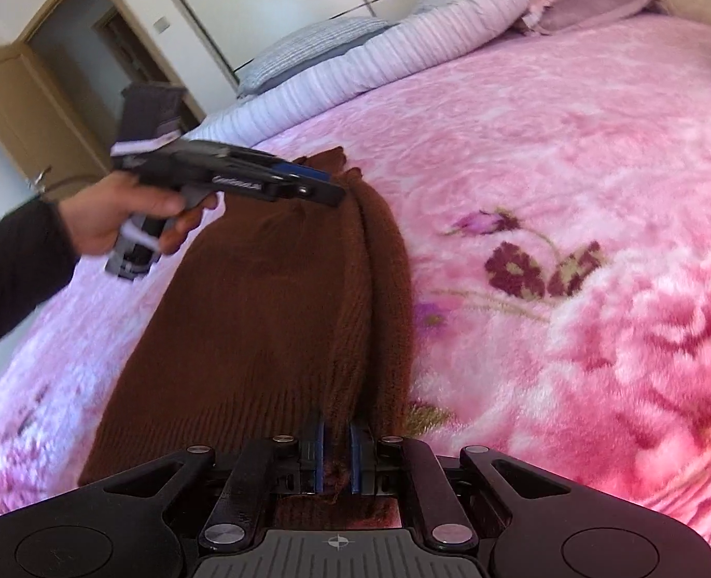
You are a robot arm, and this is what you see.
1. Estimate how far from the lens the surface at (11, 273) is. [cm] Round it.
Roughly 22 cm.
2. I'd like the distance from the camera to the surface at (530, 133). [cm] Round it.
Roughly 30 cm.
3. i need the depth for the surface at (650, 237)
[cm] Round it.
Roughly 17 cm.
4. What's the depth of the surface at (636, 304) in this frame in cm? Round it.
Roughly 15 cm.
